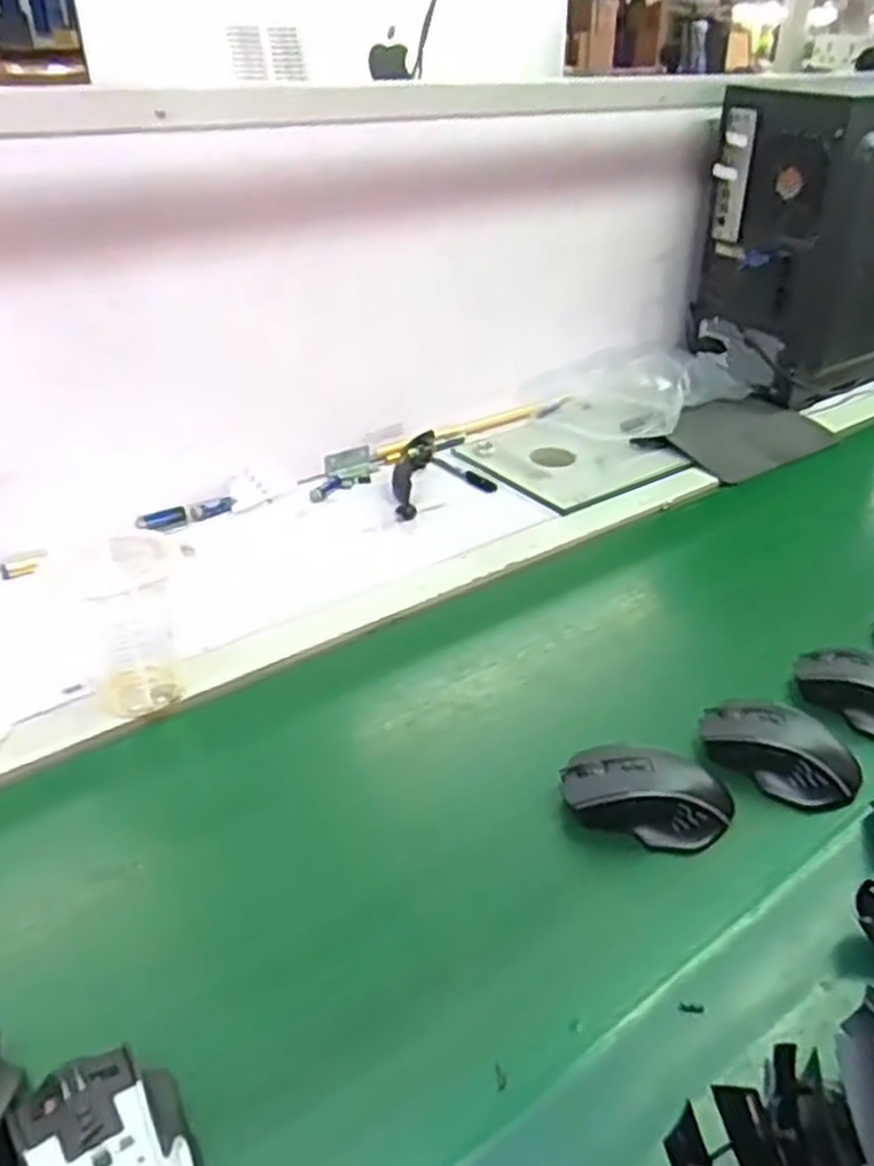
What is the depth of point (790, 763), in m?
0.650
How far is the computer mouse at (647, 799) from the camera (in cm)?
62.3
